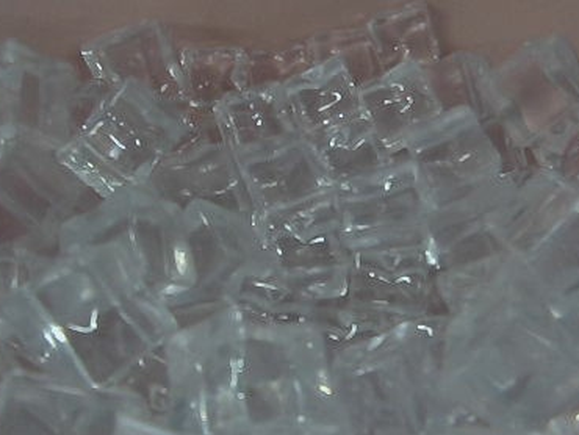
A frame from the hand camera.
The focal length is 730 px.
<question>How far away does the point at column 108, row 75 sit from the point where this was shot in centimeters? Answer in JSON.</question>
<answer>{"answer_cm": 19.8}</answer>
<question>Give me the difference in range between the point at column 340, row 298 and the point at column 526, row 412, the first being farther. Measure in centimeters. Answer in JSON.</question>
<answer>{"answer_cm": 4.0}</answer>
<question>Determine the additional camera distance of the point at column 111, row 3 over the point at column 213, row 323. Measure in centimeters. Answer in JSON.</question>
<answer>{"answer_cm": 6.9}</answer>
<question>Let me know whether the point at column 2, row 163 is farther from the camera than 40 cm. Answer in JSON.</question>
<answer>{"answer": false}</answer>
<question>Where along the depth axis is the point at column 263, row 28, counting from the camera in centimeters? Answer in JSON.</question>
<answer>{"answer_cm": 22.5}</answer>
